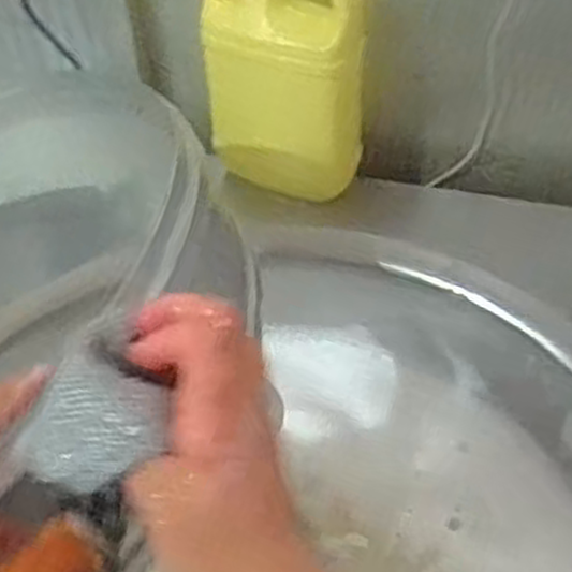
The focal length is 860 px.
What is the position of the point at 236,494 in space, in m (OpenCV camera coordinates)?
(-0.018, 0.077, 0.313)

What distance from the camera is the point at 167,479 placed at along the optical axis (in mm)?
316

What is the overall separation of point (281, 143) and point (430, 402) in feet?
1.043

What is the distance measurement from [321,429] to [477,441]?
106mm

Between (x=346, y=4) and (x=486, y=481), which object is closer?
(x=486, y=481)

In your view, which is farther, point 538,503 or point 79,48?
point 79,48

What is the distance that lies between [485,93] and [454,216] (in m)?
0.154

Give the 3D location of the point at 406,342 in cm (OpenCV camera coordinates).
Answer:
(8.7, 4.2, 63.1)

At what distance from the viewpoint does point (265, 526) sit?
31.6 centimetres

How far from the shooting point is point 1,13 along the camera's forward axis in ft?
2.815

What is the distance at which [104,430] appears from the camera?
32.3 centimetres

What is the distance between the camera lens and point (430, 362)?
62.2 cm

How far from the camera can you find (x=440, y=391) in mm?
610

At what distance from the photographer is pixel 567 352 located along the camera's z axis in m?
0.544

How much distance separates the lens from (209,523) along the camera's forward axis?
0.311 meters

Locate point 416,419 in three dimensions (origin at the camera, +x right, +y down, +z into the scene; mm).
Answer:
(90, 92, 592)

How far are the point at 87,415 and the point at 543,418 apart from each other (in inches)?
13.25

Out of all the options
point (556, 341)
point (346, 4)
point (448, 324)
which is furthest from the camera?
point (346, 4)

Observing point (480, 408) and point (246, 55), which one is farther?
point (246, 55)

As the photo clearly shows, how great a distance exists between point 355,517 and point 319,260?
179mm

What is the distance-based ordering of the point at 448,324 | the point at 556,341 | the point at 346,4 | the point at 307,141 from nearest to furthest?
the point at 556,341 < the point at 448,324 < the point at 346,4 < the point at 307,141

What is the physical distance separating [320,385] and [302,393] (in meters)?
0.016

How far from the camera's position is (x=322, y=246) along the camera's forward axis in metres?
0.605
